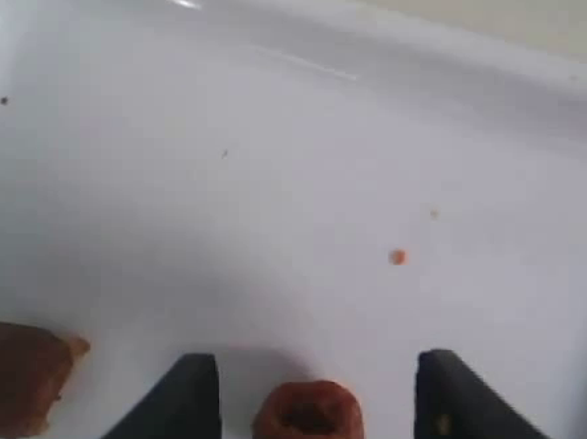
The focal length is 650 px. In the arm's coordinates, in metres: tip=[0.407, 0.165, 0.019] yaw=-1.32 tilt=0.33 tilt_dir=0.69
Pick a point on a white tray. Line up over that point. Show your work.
White tray: at (205, 163)
Where the gripper would land: (337, 351)
Gap right in the picture ≈ -0.034 m
Gap up in the picture ≈ 0.045 m
Picture right, in the arm's axes = (cos(yaw), sin(yaw)) = (cos(-1.32), sin(-1.32)) = (0.248, -0.969)
Picture up, in the arm's axes = (-sin(yaw), cos(yaw)) = (0.969, 0.248)
Move = gap right * picture right + gap up * picture up = -0.034 * (0.248, -0.969) + 0.045 * (0.969, 0.248) = (0.035, 0.044) m
Goal = tip + move = (0.407, 0.165) + (0.035, 0.044) = (0.442, 0.209) m
Distance to move = sqrt(0.035^2 + 0.044^2) = 0.056 m
Already lined up (within 0.02 m)? 0.056 >= 0.02, so no
